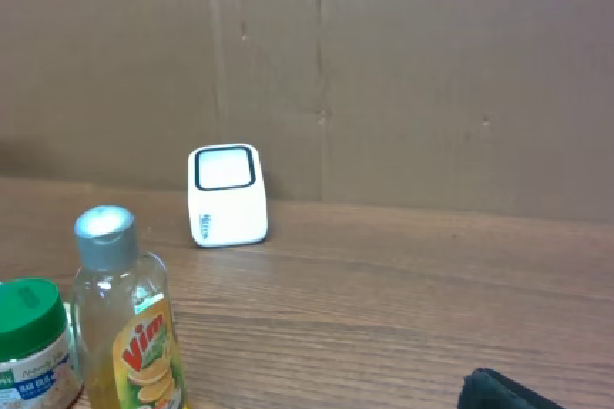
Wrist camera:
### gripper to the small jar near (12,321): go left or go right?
left

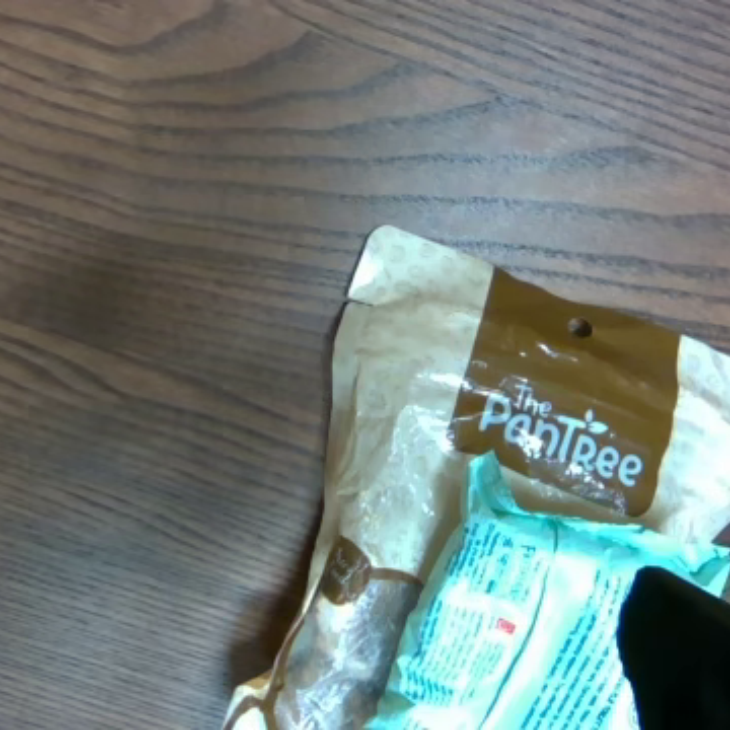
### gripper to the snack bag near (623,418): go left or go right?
right

